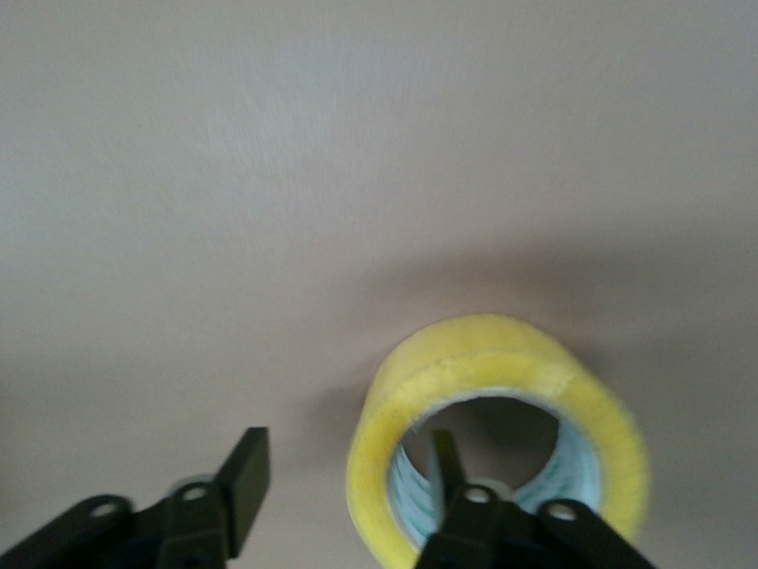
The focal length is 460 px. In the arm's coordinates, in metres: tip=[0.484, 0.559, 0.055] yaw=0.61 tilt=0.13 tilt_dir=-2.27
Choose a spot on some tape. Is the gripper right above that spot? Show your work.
Tape: pixel (464, 358)
Where the gripper would land: (354, 445)
Error right in the image ≈ 0.040 m
Error up in the image ≈ 0.034 m
Image right, in the arm's axes = (cos(yaw), sin(yaw)) = (cos(0.61), sin(0.61)) = (0.820, 0.573)
Image up, in the arm's axes = (-sin(yaw), cos(yaw)) = (-0.573, 0.820)
Move = error right · image right + error up · image up = 0.040 · (0.820, 0.573) + 0.034 · (-0.573, 0.820) = (0.013, 0.051) m
Goal = tip + move = (0.484, 0.559) + (0.013, 0.051) = (0.497, 0.610) m
Length of the move = √(0.013² + 0.051²) = 0.053 m
Lined up (within 0.02 m)? 0.053 ≥ 0.02, so no
